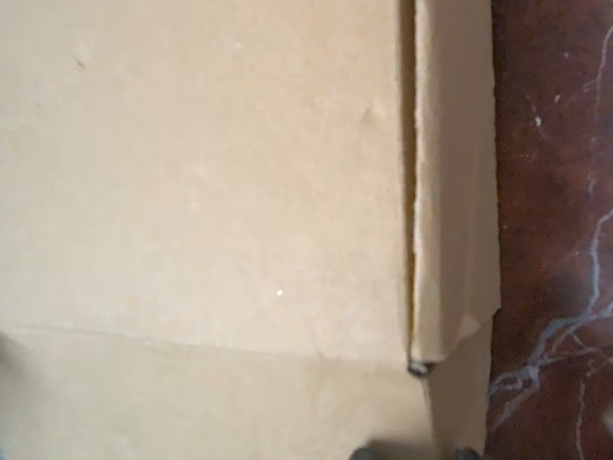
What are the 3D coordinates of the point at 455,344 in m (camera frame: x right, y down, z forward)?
(0.029, 0.021, 0.087)

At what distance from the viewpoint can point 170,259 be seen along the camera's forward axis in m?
0.120

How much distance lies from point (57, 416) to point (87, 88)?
9.0 centimetres

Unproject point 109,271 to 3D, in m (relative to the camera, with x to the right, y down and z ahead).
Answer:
(-0.047, 0.009, 0.133)

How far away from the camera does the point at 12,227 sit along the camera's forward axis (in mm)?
157

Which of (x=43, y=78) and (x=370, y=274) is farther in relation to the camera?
(x=43, y=78)

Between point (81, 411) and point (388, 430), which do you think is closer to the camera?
point (388, 430)

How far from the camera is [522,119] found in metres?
0.113

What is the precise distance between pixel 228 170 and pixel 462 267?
2.12 inches

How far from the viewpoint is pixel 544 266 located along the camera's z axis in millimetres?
108

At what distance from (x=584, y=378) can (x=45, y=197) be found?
0.487ft

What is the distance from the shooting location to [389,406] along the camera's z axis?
0.089 meters

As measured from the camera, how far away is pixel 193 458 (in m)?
0.128

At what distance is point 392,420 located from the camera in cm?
8.9

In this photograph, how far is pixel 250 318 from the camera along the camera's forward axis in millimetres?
107

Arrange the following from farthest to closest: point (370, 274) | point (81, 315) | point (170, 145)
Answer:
point (81, 315), point (170, 145), point (370, 274)

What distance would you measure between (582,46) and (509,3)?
0.025 metres

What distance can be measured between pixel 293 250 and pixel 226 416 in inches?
1.70

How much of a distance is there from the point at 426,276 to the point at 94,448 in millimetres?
115

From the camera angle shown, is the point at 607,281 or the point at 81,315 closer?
the point at 607,281

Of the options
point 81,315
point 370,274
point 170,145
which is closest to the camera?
point 370,274

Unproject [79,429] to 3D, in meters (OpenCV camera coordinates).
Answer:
(-0.061, 0.052, 0.153)

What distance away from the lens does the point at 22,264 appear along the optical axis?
0.510 ft
